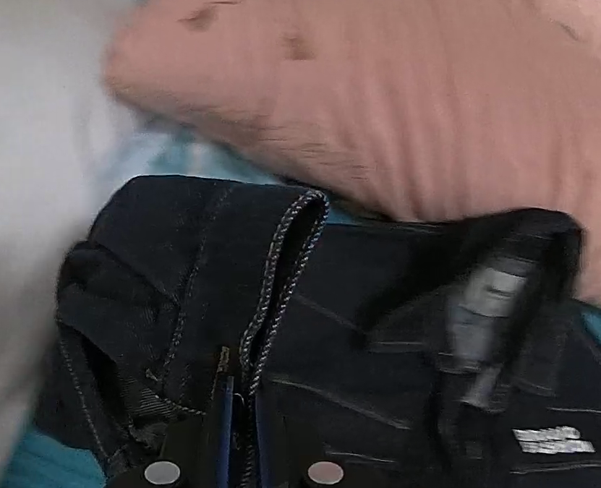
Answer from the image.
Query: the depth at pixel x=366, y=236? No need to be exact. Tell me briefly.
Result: It's roughly 0.38 meters from the lens.
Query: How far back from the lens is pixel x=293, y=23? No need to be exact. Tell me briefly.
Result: It's 0.30 meters away.
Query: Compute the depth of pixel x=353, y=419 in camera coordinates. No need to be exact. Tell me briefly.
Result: Close to 0.31 meters.
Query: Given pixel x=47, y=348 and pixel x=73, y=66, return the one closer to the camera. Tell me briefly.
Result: Pixel x=47, y=348.
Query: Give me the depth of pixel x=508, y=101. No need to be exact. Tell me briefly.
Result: I'd say 0.32 meters.
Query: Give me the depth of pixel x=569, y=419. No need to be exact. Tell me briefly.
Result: Close to 0.35 meters.
